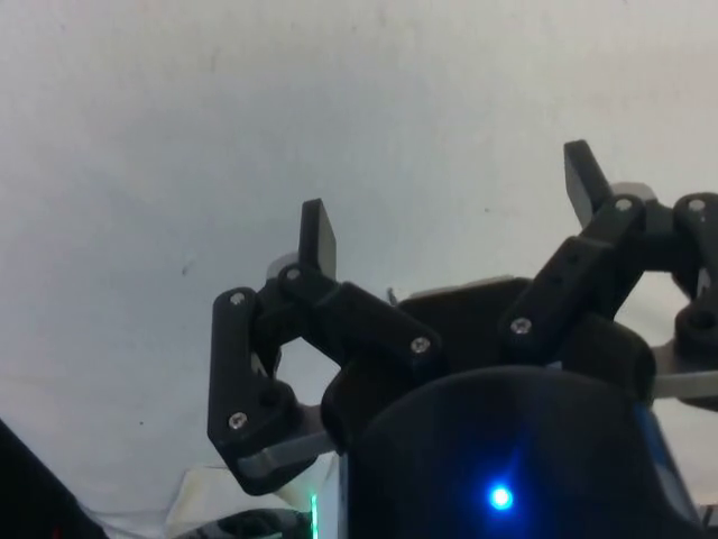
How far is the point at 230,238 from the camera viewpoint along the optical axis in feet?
1.623

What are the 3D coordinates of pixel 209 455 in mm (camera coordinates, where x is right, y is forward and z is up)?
(-154, 696, -176)

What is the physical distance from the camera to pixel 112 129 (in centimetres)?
42.8

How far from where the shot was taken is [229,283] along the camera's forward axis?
527 mm

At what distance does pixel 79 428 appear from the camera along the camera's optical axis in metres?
0.654

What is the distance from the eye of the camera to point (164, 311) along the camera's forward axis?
0.547 meters

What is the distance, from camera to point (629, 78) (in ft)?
1.370

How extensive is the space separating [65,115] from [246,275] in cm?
16.8

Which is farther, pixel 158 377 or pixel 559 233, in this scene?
pixel 158 377

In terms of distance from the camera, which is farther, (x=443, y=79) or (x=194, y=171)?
(x=194, y=171)

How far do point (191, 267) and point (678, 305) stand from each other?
0.388 metres

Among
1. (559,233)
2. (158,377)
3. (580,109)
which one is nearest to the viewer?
(580,109)

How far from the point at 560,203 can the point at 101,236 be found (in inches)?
12.85

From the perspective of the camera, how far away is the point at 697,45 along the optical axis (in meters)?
0.405

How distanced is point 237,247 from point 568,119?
0.802 feet

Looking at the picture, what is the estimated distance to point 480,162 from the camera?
45.7cm

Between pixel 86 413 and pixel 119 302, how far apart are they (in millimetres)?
160

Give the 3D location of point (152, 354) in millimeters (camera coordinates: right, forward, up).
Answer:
(-178, 583, -61)

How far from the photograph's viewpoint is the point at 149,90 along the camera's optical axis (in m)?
0.410

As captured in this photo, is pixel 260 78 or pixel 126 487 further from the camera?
pixel 126 487

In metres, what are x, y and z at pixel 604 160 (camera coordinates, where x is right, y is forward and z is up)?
(0.163, 0.460, 0.082)

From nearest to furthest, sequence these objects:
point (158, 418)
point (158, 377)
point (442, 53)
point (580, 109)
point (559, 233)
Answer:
point (442, 53) < point (580, 109) < point (559, 233) < point (158, 377) < point (158, 418)

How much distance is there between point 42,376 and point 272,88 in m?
0.352
